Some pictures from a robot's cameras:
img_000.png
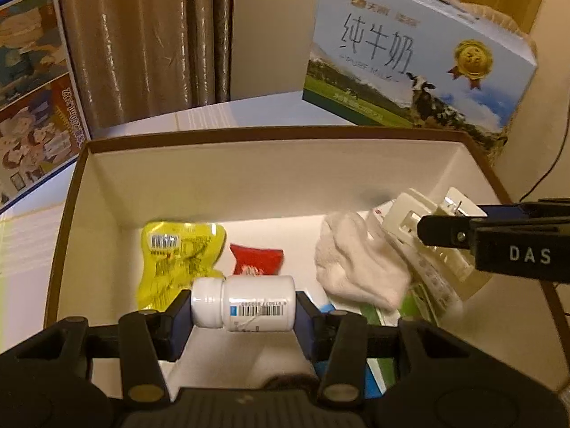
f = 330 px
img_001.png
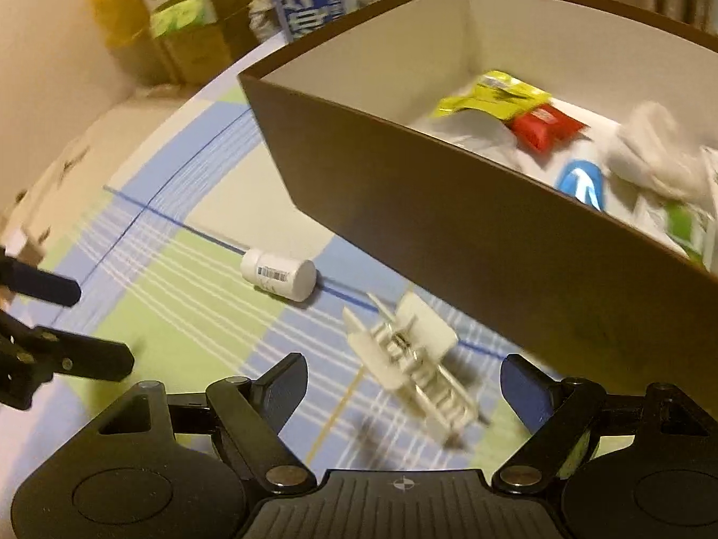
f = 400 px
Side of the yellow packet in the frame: right.
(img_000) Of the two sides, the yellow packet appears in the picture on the left.
